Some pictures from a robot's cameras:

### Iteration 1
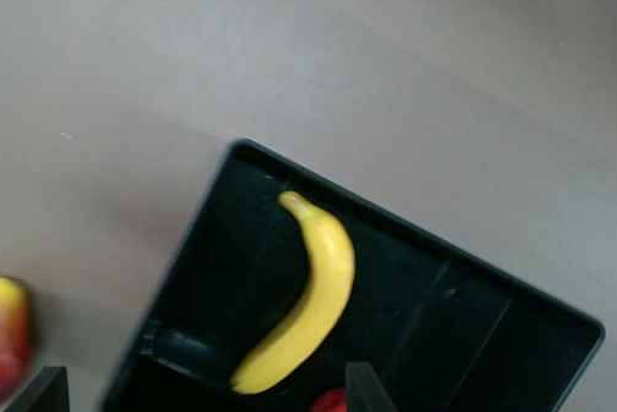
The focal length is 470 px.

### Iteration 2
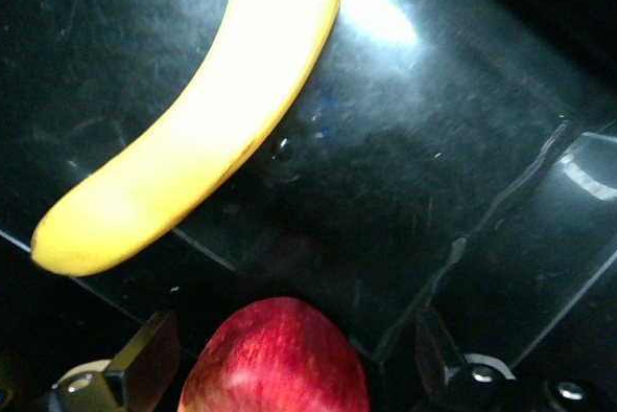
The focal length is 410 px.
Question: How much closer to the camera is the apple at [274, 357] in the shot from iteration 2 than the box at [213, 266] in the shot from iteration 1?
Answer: 30.8 cm

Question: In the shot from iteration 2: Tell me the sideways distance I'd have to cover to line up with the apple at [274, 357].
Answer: 0.6 cm left

